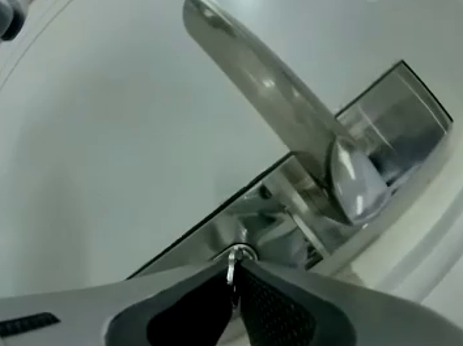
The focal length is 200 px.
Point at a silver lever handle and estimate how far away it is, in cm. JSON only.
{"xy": [340, 166], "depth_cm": 6.7}
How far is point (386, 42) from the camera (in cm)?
13.8
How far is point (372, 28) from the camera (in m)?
0.142
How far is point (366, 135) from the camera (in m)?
0.126
